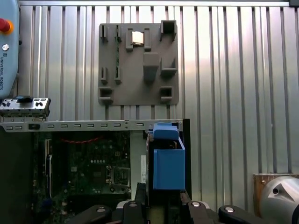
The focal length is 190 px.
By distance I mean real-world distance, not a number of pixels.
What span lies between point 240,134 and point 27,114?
491 mm

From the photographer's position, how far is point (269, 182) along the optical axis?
1.507 ft

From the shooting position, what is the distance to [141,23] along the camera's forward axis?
19.06 inches

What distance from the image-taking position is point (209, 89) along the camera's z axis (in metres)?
0.486

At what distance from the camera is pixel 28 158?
17.14 inches

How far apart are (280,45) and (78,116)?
57.3 cm

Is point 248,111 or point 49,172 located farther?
point 248,111

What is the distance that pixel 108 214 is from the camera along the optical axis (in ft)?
0.328

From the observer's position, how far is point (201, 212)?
100mm

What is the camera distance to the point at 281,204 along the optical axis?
0.410 metres

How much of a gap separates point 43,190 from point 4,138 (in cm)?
16.8

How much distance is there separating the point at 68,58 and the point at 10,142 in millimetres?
243

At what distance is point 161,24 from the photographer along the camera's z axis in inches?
17.93

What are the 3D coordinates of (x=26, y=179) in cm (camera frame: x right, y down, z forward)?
(-28.9, 15.4, 42.6)

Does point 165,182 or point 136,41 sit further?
point 136,41

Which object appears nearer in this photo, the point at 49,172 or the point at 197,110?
the point at 49,172

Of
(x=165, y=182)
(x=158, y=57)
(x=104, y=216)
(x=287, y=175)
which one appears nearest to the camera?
(x=104, y=216)

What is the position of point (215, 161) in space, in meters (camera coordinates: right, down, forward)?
(0.172, 0.123, 0.476)

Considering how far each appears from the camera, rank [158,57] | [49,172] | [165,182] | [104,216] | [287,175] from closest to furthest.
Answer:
[104,216] < [165,182] < [158,57] < [49,172] < [287,175]

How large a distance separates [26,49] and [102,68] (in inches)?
8.60

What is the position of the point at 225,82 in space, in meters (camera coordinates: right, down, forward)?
(0.201, -0.084, 0.488)

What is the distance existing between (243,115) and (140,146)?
317 millimetres

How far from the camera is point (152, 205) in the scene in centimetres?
12.3
